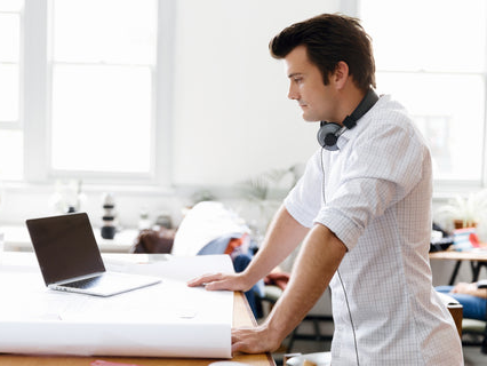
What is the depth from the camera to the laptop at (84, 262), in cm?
173.1
